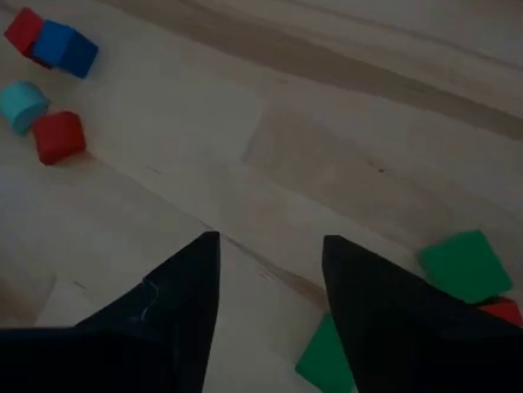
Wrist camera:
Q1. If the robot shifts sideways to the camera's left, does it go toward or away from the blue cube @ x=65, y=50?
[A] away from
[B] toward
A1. B

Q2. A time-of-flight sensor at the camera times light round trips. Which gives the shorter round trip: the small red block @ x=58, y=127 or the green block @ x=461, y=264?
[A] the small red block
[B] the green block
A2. B

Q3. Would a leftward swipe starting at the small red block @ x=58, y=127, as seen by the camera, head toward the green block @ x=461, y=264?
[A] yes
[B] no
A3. B

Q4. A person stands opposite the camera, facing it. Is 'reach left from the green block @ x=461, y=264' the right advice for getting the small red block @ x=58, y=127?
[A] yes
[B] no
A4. B

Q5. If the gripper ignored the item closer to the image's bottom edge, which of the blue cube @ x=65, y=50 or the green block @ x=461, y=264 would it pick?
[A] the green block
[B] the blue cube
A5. B

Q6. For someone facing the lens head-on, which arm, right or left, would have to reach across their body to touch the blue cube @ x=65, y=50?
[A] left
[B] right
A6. A

